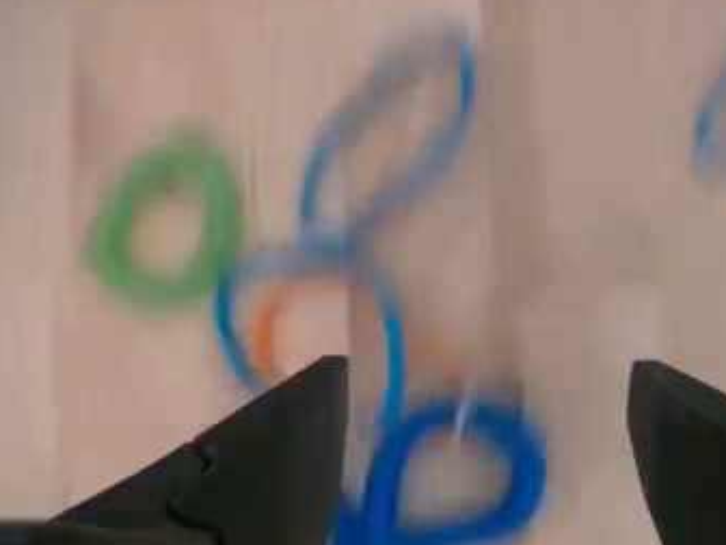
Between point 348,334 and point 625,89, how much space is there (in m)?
0.114

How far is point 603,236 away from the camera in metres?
0.205

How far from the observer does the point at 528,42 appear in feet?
0.709

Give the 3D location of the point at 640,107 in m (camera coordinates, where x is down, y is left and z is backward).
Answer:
(-0.051, -0.085, -0.206)

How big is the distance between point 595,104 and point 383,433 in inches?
4.73

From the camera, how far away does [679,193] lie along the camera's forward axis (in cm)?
20.2

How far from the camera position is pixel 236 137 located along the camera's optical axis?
0.771ft

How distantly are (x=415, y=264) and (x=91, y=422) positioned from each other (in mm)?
117

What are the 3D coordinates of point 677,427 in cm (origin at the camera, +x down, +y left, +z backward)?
(1.9, -3.9, -8.4)

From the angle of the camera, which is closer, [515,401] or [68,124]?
[515,401]

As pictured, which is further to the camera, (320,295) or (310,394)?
(320,295)

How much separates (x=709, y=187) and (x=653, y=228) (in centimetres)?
2.1

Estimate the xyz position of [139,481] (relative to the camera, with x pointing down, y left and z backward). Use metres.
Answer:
(0.020, 0.021, -0.070)

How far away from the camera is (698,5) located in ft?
0.674

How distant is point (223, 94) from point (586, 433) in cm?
15.9

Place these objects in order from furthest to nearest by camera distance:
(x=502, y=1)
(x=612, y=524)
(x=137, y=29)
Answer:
1. (x=137, y=29)
2. (x=502, y=1)
3. (x=612, y=524)

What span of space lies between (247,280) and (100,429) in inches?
2.68

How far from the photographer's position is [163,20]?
245 mm

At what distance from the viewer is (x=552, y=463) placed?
0.202 m

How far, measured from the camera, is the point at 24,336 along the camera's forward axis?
0.807 feet

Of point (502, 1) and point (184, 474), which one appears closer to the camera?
point (184, 474)

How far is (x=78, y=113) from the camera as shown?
0.249 meters

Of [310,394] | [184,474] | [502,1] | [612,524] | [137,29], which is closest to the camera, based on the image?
[184,474]
